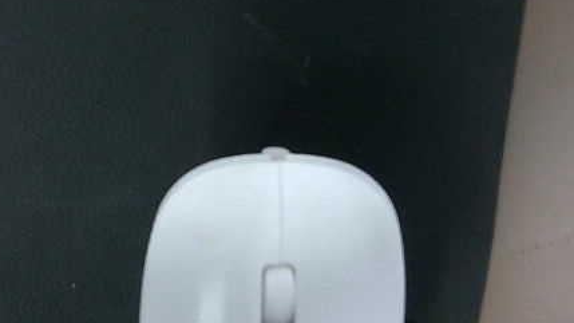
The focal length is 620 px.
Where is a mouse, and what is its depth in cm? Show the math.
Location: (272, 298)
Edges: (141, 297), (403, 306)
Size in pixels = √((403 - 141)² + (306 - 297)²) = 262 px
True size ≈ 5.6 cm
Distance from the camera = focal length × true size / size in pixels = 620 × 5.6 / 262 = 13.3 cm
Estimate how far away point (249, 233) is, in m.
0.13
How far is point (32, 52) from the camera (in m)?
0.17
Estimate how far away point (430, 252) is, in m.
0.19
